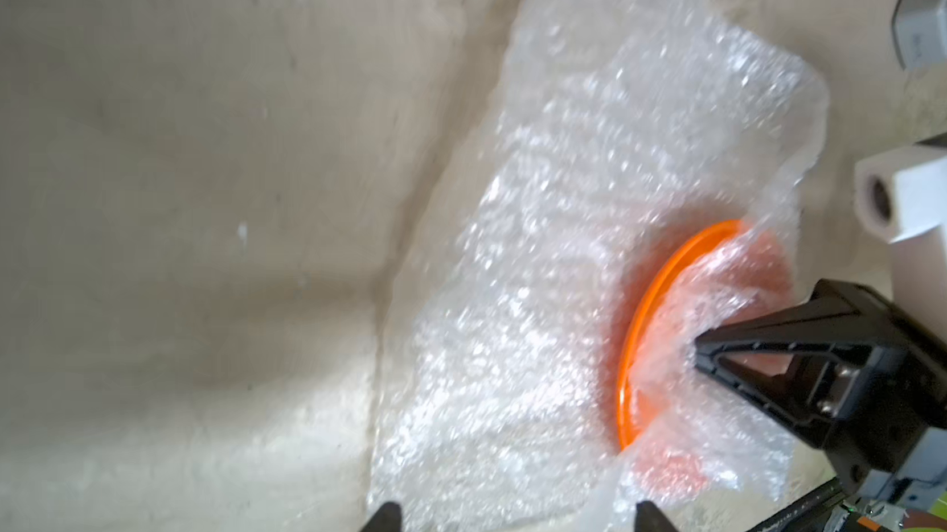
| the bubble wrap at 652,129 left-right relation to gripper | Right |
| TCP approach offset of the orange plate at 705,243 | 13.7 cm |
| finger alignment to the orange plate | 10.0 cm right, then 2.4 cm up |
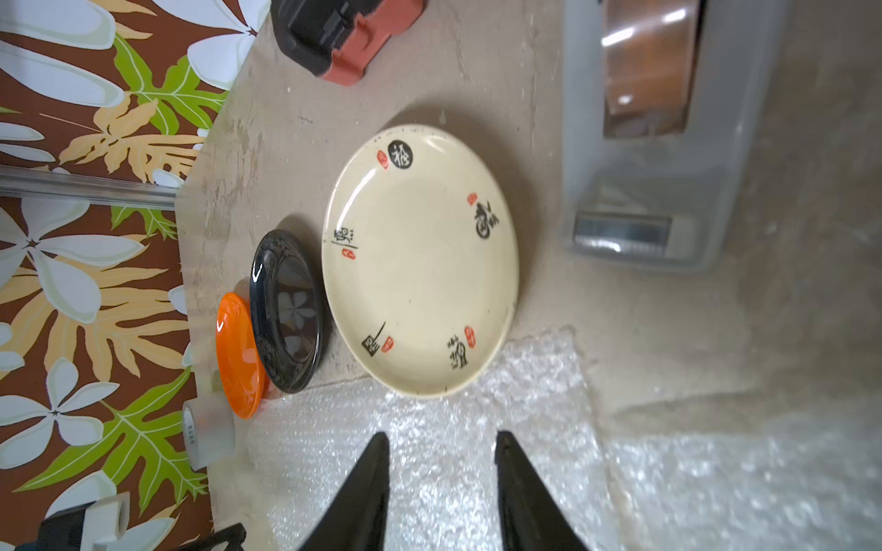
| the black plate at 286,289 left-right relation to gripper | Left |
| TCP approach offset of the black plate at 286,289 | 21.2 cm |
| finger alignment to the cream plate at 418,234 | 1.5 cm left, then 2.0 cm up |
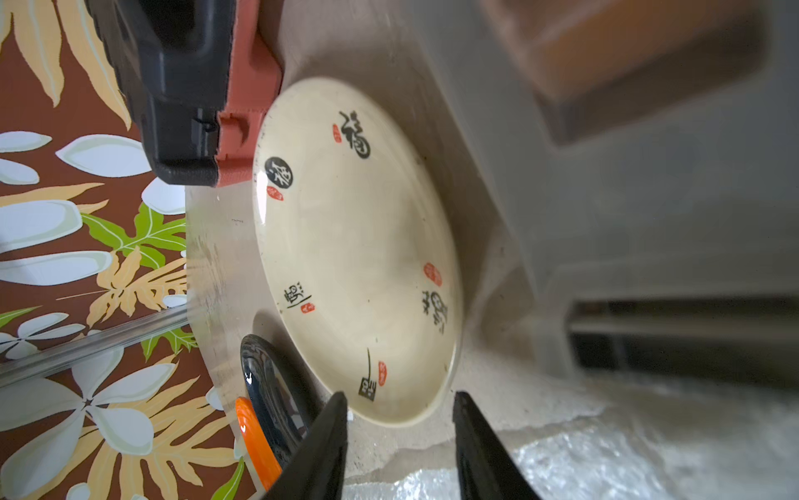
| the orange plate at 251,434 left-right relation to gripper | Left |
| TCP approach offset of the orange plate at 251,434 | 17.8 cm |
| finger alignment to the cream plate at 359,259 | 2.0 cm left, then 2.1 cm up |
